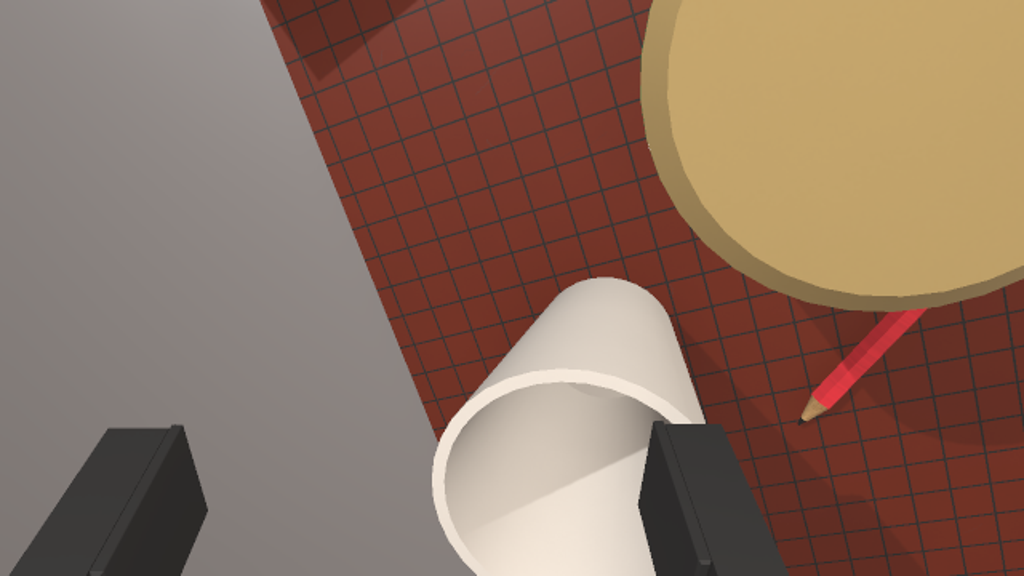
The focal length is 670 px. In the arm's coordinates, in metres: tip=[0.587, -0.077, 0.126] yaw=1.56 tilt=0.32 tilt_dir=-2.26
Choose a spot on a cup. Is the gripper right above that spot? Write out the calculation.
Cup: at (565, 440)
Where the gripper would land: (525, 289)
Gap right in the picture ≈ 0.020 m
Gap up in the picture ≈ -0.038 m
Picture right, in the arm's axes = (cos(yaw), sin(yaw)) = (cos(1.56), sin(1.56)) = (0.011, 1.000)
Picture up, in the arm's axes = (-sin(yaw), cos(yaw)) = (-1.000, 0.011)
Move = gap right × picture right + gap up × picture up = 0.020 × (0.011, 1.000) + (-0.038) × (-1.000, 0.011) = (0.038, 0.020) m
Goal = tip + move = (0.587, -0.077) + (0.038, 0.020) = (0.625, -0.057) m
Length of the move = √(0.038² + 0.020²) = 0.043 m
Lined up (within 0.02 m)? 0.043 ≥ 0.02, so no
